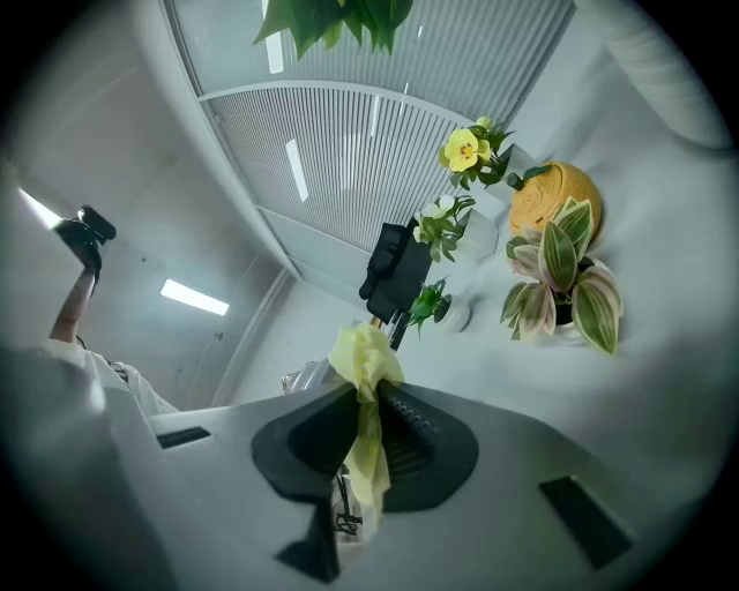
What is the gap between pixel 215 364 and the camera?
8.211 feet

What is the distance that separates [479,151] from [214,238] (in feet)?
9.789

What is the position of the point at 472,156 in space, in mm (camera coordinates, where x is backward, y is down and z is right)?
(-168, -176, 136)

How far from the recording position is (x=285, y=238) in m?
2.072

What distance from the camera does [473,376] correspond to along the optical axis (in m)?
0.186

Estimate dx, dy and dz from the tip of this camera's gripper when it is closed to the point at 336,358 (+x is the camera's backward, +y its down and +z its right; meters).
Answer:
(-0.001, -0.011, -0.012)

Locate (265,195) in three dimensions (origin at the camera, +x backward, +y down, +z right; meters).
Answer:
(-1.372, -0.922, -0.953)

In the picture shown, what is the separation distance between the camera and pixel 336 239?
1.525 m

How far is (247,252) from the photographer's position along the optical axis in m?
2.626

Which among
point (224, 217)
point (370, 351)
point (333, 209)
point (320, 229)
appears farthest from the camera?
point (224, 217)

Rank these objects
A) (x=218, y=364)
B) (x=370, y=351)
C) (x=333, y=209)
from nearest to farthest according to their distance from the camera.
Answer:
(x=370, y=351) < (x=333, y=209) < (x=218, y=364)

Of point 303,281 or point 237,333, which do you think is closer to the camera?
point 237,333

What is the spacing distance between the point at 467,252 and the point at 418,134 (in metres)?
0.578

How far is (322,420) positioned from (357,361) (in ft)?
0.134

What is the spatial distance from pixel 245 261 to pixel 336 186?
2587 mm

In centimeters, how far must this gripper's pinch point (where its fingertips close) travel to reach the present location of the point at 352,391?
1.4

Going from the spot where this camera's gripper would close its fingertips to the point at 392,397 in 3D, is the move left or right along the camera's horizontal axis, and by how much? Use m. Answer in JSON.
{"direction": "right", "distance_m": 0.020}

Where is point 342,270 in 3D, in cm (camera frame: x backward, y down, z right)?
(-215.8, -29.1, -30.6)

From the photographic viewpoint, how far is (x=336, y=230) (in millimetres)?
1390

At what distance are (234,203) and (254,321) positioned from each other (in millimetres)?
2231

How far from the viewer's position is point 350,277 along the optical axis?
223.2 cm

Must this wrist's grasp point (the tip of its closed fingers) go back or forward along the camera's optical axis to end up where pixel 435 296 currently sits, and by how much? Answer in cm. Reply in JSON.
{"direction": "forward", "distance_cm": 13.9}

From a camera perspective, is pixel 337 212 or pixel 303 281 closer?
pixel 337 212

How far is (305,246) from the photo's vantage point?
2005 mm

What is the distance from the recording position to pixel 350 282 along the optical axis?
2416 millimetres

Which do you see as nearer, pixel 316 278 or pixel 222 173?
pixel 222 173

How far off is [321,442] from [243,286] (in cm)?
350.8
